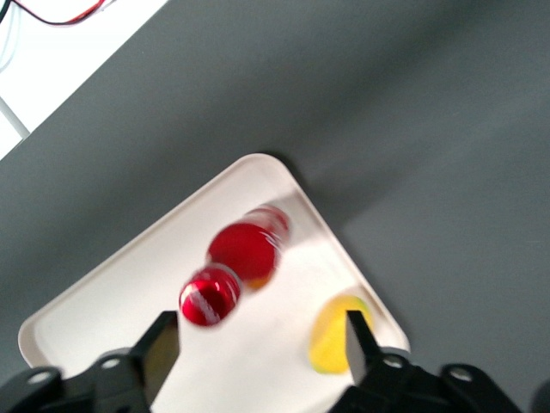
Question: Taking the spot at (311, 19) as the reference, how far behind it is the tray at (103, 297) in depth? I need it in mm.
Answer: Depth difference is 47 mm.

Question: between the spot at (152, 269) and the spot at (433, 20) which is further from camera
Answer: The spot at (152, 269), it's more distant.

Question: nearer the camera? the spot at (445, 57) or the spot at (17, 212)
Answer: The spot at (445, 57) is the nearer one.

Question: depth of the spot at (119, 21)
I need it in mm.
Answer: It's roughly 332 mm from the lens.

Question: Less than 600 mm between the lens and the spot at (489, 250)? (Y/N)
Answer: Y

